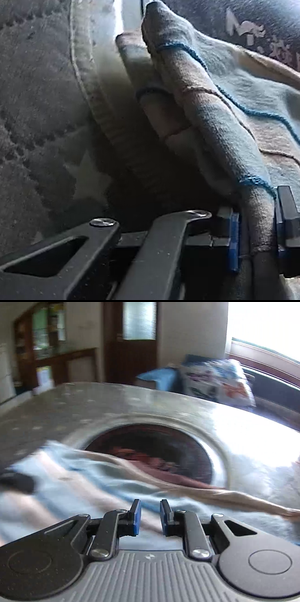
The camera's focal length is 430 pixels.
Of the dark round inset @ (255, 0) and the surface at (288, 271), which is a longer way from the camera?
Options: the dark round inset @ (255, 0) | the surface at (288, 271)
the dark round inset @ (255, 0)
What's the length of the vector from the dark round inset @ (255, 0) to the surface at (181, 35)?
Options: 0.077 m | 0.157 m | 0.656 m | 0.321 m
0.157 m
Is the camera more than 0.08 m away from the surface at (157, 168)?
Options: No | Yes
Yes
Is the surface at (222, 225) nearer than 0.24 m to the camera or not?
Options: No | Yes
Yes
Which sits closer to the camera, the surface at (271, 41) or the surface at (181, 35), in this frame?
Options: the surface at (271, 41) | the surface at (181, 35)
the surface at (181, 35)
